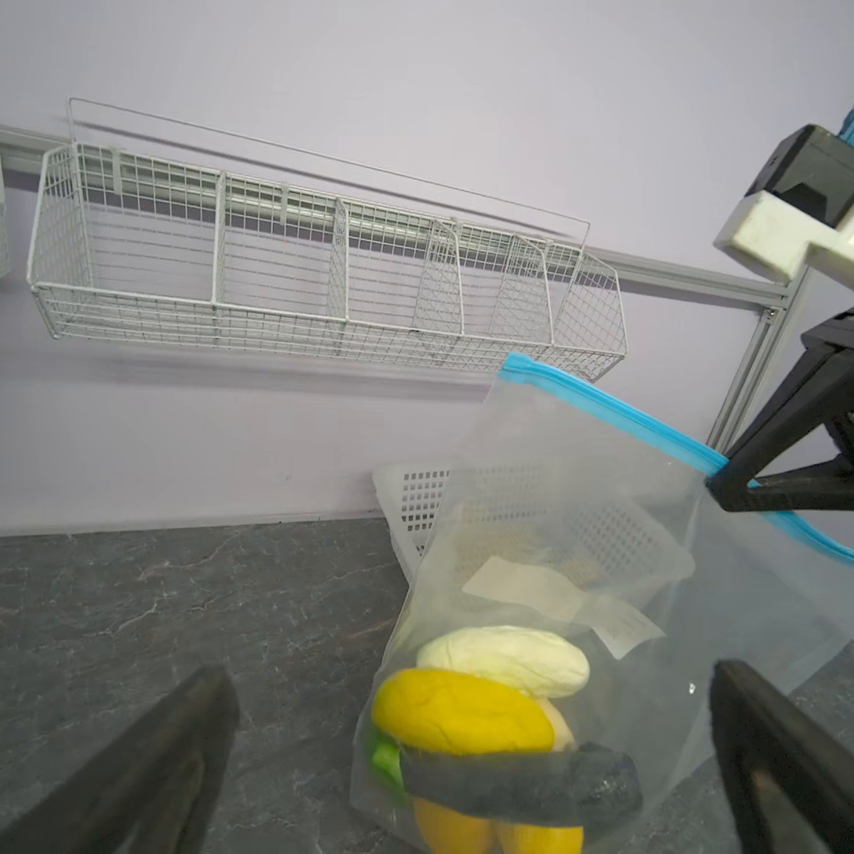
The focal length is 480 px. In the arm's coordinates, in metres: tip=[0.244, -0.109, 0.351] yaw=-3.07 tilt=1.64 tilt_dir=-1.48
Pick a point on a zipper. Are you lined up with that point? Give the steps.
Zipper: pixel (620, 410)
Where the gripper would land if lowered vertically: below the picture
Offset right in the picture ~ 0.073 m
Offset up in the picture ~ 0.136 m
Picture right, in the arm's axes = (cos(yaw), sin(yaw)) = (cos(-3.07), sin(-3.07)) = (-0.997, -0.072)
Picture up, in the arm's axes = (-sin(yaw), cos(yaw)) = (0.072, -0.997)
Move = offset right * picture right + offset up * picture up = 0.073 * (-0.997, -0.072) + 0.136 * (0.072, -0.997) = (-0.063, -0.141) m
Goal = tip + move = (0.244, -0.109) + (-0.063, -0.141) = (0.181, -0.250) m
Length of the move = sqrt((-0.063)**2 + (-0.141)**2) = 0.154 m
Lined up (within 0.02 m)? 0.154 >= 0.02, so no
